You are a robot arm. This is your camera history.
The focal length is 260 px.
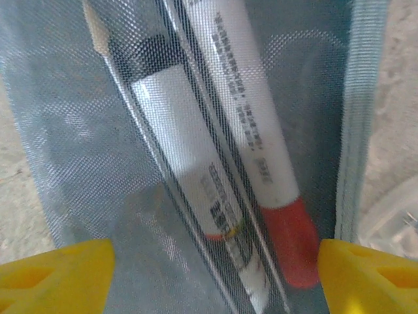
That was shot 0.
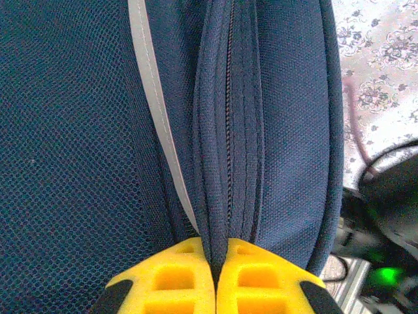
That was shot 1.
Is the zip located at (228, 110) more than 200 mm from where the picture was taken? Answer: No
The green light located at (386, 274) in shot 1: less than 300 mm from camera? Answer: Yes
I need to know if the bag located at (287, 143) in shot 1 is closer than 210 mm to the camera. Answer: Yes
